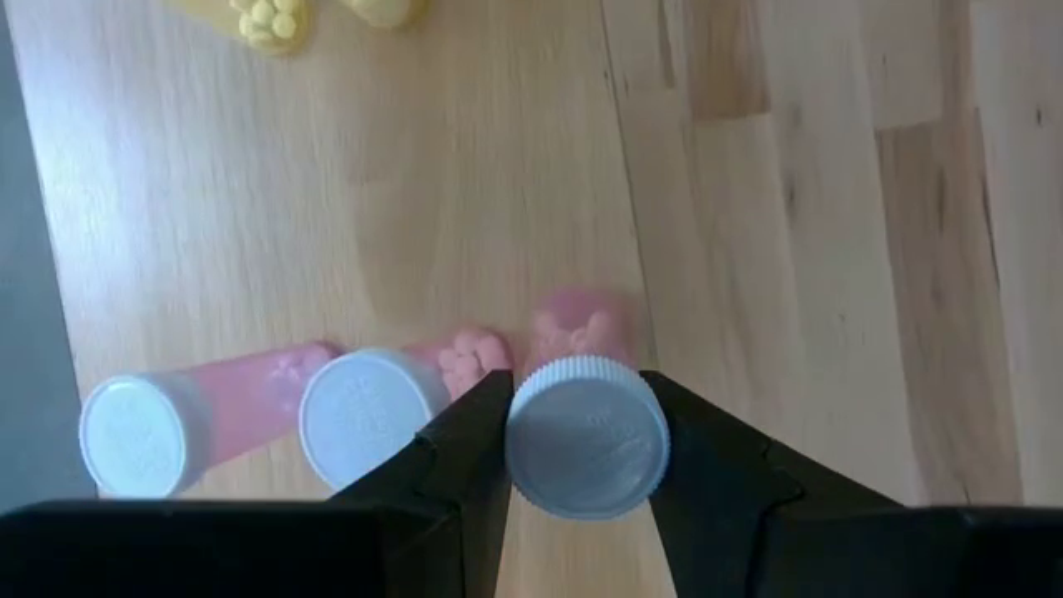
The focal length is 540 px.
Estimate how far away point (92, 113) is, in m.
0.176
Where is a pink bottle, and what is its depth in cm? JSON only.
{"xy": [178, 421], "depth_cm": 10.3}
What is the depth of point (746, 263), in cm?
27.2
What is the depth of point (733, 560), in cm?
6.7
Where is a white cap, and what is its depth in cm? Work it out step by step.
Position in the image: (585, 426)
Endpoints: (587, 356), (587, 519)
Span in the image = 519 - 356 = 163 px
Actual span ≈ 2.6 cm
Depth = focal length * actual span / span in the image = 540 * 2.6 / 163 = 8.6 cm
